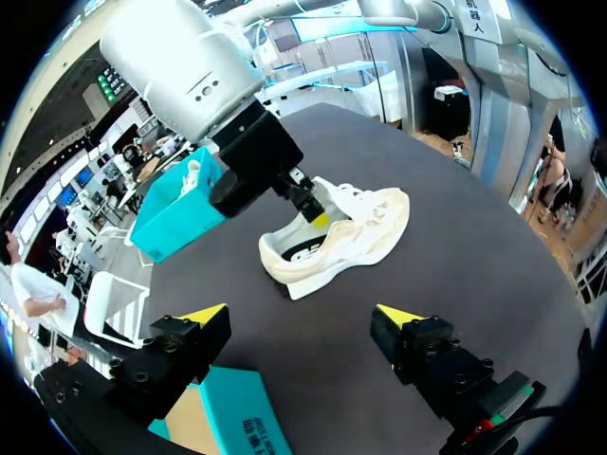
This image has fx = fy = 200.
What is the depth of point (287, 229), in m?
0.331
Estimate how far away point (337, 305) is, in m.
0.310
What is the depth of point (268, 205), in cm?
52.6
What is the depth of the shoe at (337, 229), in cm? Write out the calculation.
Actual size ~ 21.1 cm
Edges: (286, 287), (373, 191)
Apparent size = sqrt((373 - 286)**2 + (287 - 191)**2) = 130 px
Depth = focal length * actual size / apparent size = 200 * 21.1 / 130 = 32.5 cm
